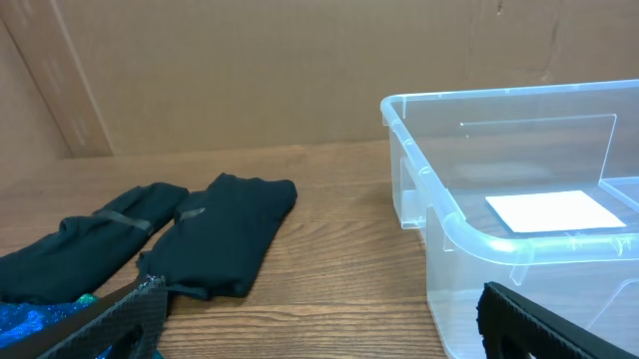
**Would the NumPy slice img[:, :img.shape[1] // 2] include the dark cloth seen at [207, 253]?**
yes

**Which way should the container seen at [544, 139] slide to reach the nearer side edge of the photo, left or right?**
right

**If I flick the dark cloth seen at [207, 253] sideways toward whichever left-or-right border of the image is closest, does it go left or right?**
left

